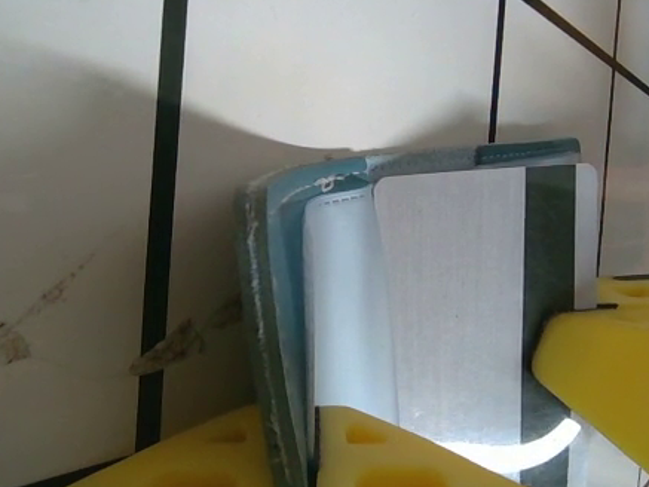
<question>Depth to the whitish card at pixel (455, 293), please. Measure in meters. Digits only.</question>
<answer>0.122</answer>
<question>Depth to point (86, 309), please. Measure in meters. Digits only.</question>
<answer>0.073</answer>
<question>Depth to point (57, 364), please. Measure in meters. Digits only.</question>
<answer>0.070</answer>
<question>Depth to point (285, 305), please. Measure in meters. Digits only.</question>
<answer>0.075</answer>
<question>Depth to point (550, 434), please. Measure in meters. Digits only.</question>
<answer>0.141</answer>
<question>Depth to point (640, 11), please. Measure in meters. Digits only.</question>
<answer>0.250</answer>
